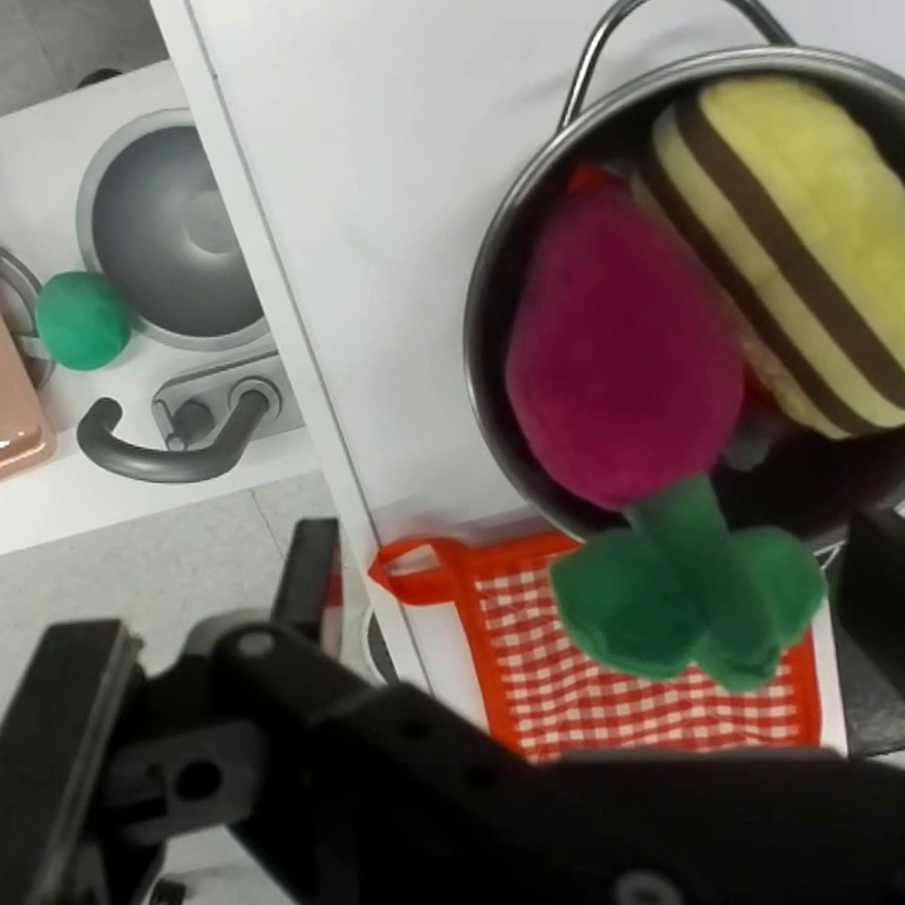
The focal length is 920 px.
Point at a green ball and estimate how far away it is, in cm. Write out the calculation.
Pixel: (82, 312)
Opposite edges: (50, 279), (111, 360)
Size in the image = sqrt((111 - 50)**2 + (360 - 279)**2) = 101 px
True size ~ 6.6 cm
Distance from the camera = focal length * true size / size in the image = 920 * 6.6 / 101 = 60.1 cm
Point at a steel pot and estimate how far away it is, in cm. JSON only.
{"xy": [825, 479], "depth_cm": 22.6}
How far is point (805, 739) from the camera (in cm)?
28.8
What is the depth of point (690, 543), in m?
0.183
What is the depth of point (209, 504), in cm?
120.3
